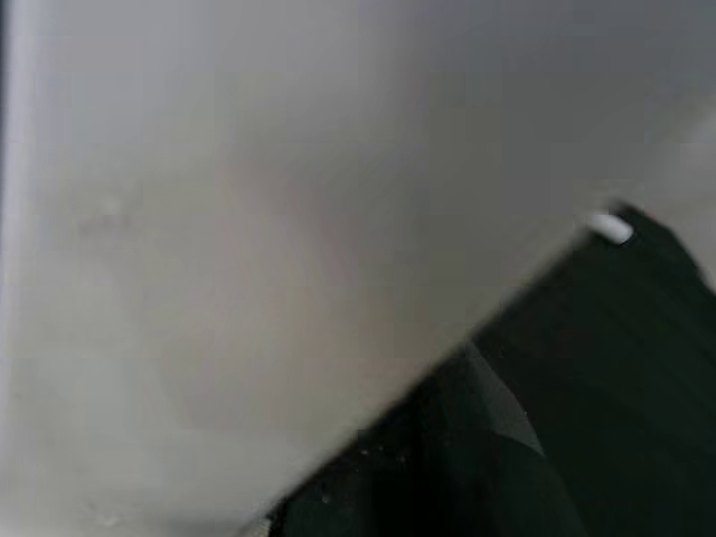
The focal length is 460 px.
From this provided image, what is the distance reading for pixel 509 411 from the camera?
66 millimetres

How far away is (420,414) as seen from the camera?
68 millimetres

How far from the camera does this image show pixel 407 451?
6.5cm
